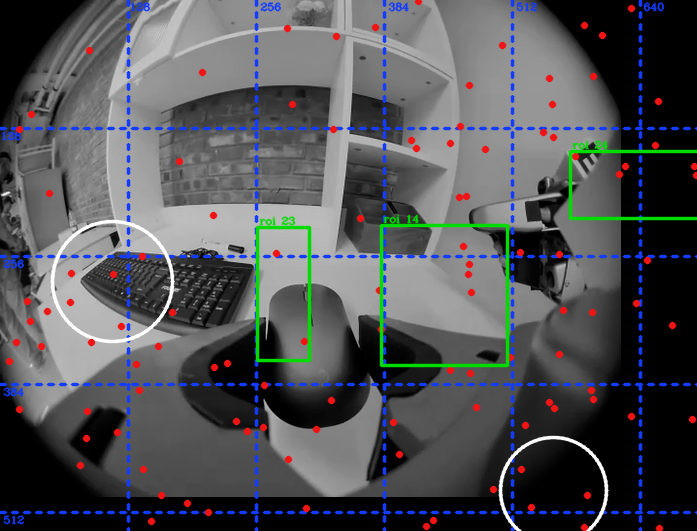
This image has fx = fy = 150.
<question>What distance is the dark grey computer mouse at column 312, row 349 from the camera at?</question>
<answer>0.075 m</answer>
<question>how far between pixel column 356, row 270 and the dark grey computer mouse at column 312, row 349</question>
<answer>0.235 m</answer>
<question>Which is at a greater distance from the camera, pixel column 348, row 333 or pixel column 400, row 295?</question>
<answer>pixel column 400, row 295</answer>
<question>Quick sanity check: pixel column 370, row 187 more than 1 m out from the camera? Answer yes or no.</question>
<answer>no</answer>
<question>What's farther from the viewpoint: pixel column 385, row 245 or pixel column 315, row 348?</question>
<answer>pixel column 385, row 245</answer>
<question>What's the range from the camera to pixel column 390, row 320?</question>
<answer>0.076 m</answer>
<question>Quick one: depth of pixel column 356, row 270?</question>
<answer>0.291 m</answer>
